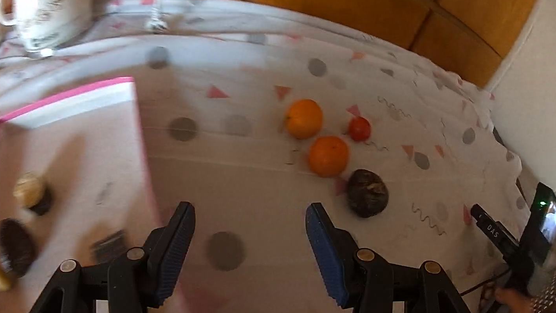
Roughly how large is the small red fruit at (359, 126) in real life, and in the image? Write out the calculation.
Real size ≈ 3.0 cm
Edges: (357, 142), (361, 116)
Size in pixels = √((361 - 357)² + (142 - 116)²) = 26 px
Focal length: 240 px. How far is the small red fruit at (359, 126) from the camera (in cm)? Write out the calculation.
Distance from the camera = focal length × real size / size in pixels = 240 × 3.0 / 26 = 27.7 cm
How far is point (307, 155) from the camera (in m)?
0.238
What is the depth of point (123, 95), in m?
0.226
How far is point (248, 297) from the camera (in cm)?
14.7
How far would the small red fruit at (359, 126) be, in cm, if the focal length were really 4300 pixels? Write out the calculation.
Distance from the camera = focal length × real size / size in pixels = 4300 × 3.0 / 26 = 496.2 cm
